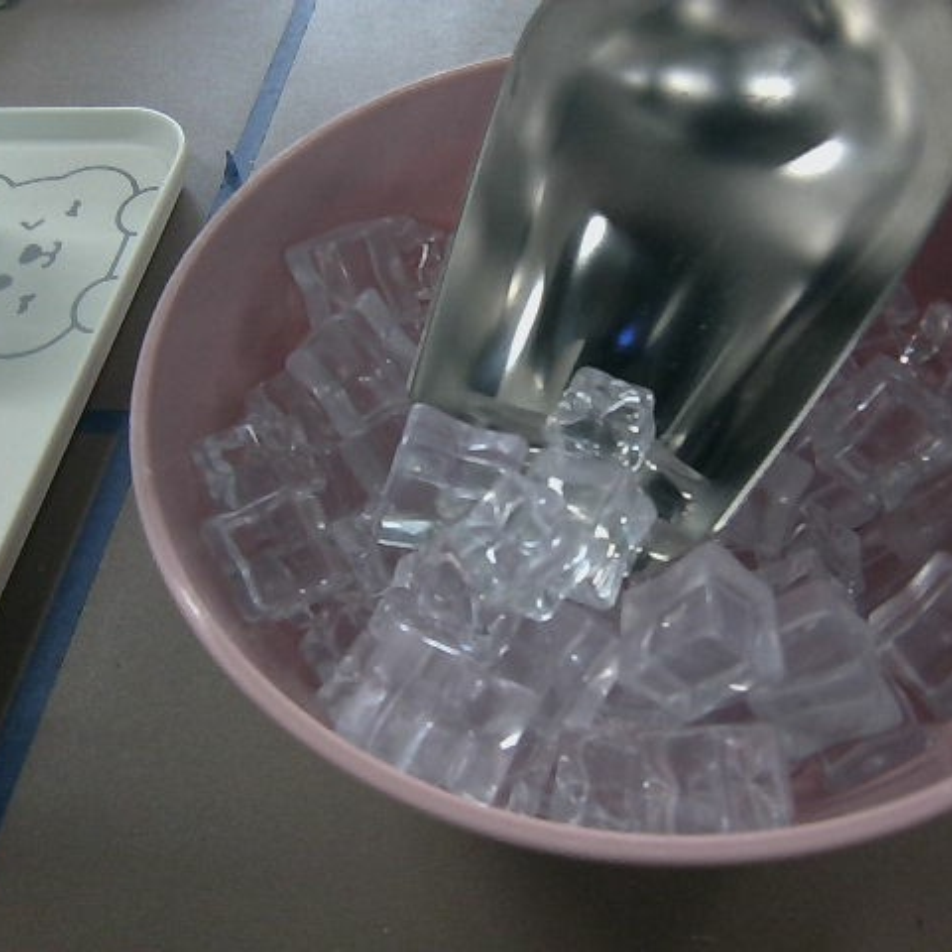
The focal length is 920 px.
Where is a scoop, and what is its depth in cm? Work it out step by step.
Pixel: (709, 183)
Endpoints: (505, 81), (869, 318)
Size in pixels = sqrt((869 - 505)^2 + (318 - 81)^2) = 434 px
Real size ≈ 9.6 cm
Depth = focal length * real size / size in pixels = 920 * 9.6 / 434 = 20.4 cm
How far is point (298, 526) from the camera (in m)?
0.193
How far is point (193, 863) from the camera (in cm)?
22.2
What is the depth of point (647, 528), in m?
0.192
